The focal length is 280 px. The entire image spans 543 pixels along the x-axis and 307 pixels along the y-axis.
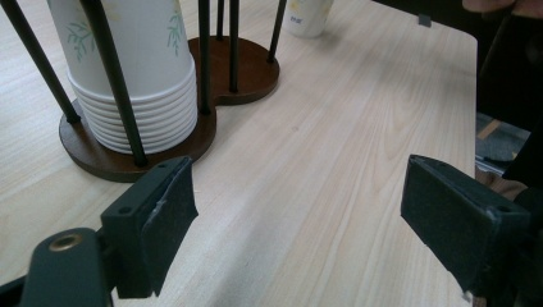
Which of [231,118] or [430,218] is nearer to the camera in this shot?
[430,218]

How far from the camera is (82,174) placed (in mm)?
179

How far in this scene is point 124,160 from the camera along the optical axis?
0.583ft

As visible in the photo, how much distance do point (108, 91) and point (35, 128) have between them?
0.099m

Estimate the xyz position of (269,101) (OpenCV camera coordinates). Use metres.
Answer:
(-0.002, -0.048, 0.258)

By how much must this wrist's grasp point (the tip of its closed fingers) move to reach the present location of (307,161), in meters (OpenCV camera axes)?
(0.018, -0.001, 0.102)

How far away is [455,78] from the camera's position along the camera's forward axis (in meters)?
0.343

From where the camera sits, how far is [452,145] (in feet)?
0.844

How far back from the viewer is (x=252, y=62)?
27.9 centimetres

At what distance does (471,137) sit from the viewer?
26.9 centimetres

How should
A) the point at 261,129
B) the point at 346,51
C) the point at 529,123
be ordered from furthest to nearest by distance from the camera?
the point at 529,123 > the point at 346,51 > the point at 261,129

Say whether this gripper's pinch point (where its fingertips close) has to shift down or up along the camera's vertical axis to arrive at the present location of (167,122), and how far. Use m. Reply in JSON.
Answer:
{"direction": "up", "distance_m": 0.027}

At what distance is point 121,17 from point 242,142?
11.7 centimetres

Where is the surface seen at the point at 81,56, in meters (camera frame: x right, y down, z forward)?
(-0.093, -0.048, 0.135)

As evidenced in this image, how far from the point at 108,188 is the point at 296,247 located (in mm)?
124

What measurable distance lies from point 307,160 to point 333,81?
12.2 centimetres

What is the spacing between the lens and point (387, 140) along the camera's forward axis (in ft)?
0.813

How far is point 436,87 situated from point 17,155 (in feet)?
1.290

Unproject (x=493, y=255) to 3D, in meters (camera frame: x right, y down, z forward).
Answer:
(0.049, 0.023, 0.061)

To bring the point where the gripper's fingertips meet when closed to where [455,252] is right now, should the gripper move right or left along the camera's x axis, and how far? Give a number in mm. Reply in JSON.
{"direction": "right", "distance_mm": 38}

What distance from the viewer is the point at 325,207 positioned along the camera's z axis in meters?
0.191

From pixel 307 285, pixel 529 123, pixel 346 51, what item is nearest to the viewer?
pixel 307 285

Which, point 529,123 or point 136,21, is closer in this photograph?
point 136,21

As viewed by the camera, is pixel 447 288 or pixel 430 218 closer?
pixel 430 218

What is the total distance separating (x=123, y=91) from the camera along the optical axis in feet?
0.428

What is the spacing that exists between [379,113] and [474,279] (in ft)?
0.744

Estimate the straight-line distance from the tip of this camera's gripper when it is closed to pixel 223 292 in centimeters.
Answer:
8.2
